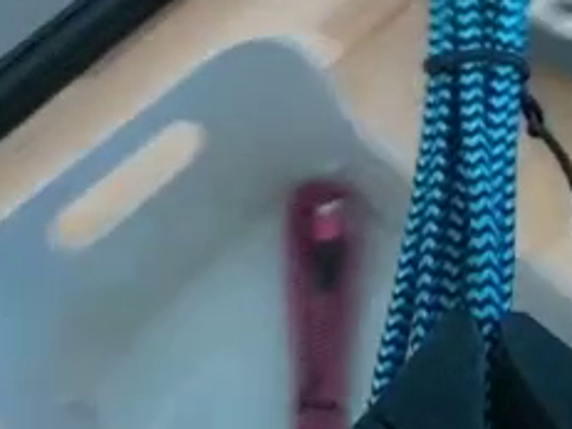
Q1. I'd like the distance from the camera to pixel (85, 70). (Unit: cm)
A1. 39.9 centimeters

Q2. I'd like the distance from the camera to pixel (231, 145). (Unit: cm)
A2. 29.1 centimeters

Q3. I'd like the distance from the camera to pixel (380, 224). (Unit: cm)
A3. 29.5 centimeters

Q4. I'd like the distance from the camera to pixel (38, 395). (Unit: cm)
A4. 28.7 centimeters

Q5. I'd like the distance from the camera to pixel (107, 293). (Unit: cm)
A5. 29.8 centimeters

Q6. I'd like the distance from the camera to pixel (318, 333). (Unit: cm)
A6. 28.2 centimeters

